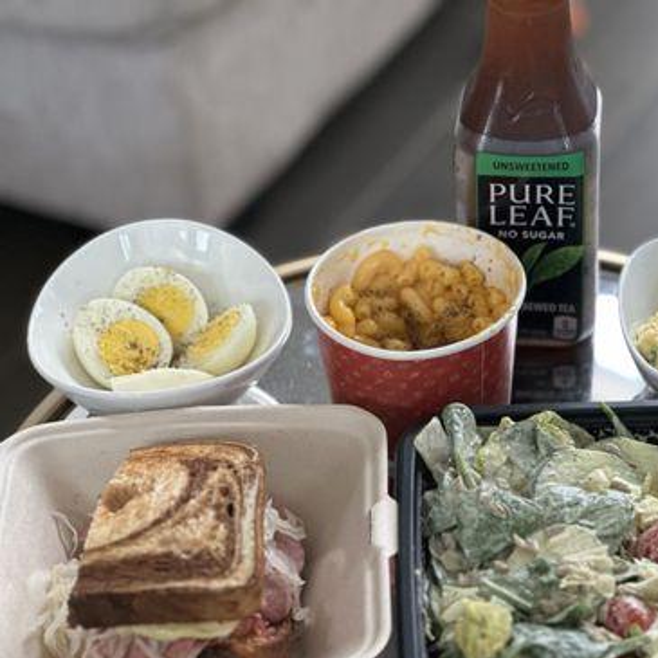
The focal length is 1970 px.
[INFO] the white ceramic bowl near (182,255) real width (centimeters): 12.3
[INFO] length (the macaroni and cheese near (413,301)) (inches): 3.2
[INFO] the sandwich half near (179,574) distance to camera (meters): 0.780
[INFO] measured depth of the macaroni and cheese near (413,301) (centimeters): 90.0
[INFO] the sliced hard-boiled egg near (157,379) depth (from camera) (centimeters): 88.1
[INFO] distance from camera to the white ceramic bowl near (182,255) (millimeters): 945
